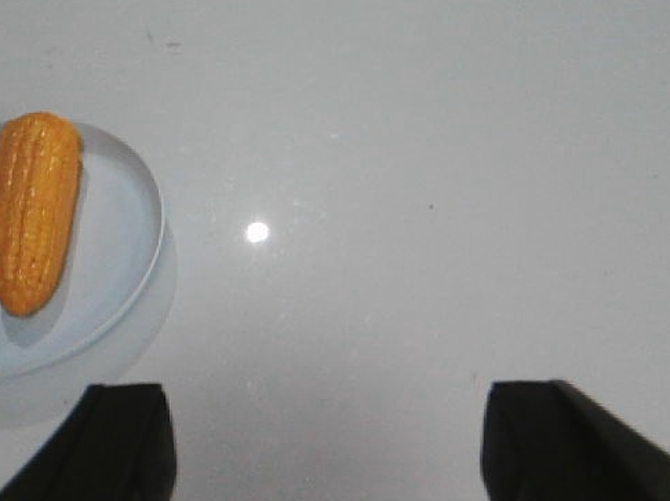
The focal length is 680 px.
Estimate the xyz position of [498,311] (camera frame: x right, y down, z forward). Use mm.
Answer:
(93, 35, 392)

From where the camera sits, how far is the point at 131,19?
20.58 inches

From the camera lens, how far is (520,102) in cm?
47.4

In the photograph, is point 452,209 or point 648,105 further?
point 648,105

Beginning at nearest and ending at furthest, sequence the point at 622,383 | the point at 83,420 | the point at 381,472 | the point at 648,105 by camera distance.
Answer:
the point at 83,420 → the point at 381,472 → the point at 622,383 → the point at 648,105

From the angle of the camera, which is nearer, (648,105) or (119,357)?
(119,357)

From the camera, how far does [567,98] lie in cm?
47.5

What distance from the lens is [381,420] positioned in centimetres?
36.1

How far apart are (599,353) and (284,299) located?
177mm

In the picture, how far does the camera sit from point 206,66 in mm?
496

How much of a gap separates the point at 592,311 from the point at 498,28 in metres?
0.234

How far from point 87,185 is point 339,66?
0.196 m

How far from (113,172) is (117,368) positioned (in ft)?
0.455

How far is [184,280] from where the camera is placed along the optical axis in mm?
407

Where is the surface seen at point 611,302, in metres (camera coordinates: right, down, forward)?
(0.158, 0.030, 0.396)

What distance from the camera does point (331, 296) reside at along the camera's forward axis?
0.399 meters

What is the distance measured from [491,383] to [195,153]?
0.792 feet

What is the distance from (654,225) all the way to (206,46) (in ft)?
1.089

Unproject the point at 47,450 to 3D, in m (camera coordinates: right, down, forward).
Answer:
(-0.039, 0.027, 0.092)

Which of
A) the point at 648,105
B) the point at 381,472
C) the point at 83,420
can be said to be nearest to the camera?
the point at 83,420

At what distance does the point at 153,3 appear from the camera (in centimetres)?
53.2

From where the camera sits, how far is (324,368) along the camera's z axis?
0.377 m

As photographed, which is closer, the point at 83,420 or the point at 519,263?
the point at 83,420
